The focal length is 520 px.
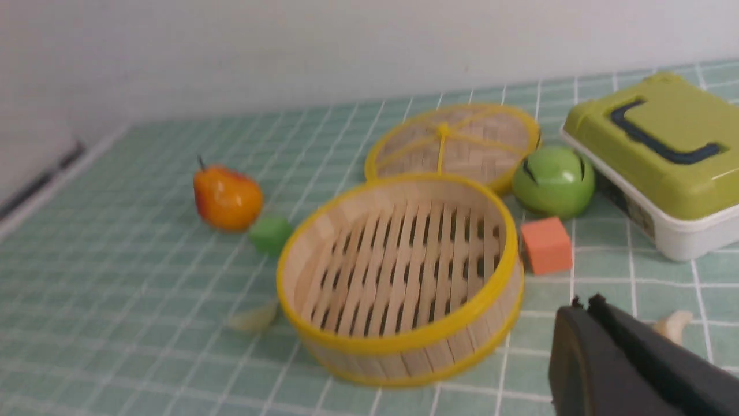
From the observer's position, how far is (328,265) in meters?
0.535

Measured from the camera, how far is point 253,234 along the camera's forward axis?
60.4cm

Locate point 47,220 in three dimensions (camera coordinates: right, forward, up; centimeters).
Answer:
(-56.7, 89.6, -0.4)

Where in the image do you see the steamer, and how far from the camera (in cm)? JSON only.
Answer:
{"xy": [403, 352], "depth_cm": 40.0}

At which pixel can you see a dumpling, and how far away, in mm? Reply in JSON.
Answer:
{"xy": [672, 324], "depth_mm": 388}

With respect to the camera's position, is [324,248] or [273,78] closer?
[324,248]

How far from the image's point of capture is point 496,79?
2.563ft

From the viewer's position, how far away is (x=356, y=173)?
0.713 m

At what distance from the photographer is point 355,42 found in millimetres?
813

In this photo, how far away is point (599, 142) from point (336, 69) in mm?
495

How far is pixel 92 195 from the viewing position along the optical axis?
3.009 ft

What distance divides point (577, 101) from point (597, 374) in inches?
26.03

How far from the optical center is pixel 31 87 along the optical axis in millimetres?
1162

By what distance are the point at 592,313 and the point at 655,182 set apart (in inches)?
14.60

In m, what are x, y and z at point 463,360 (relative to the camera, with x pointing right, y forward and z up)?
(0.067, 0.425, -0.116)

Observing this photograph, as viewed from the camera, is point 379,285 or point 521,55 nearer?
point 379,285

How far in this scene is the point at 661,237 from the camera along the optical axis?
441mm

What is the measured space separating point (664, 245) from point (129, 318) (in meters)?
0.570

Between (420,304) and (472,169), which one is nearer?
(420,304)
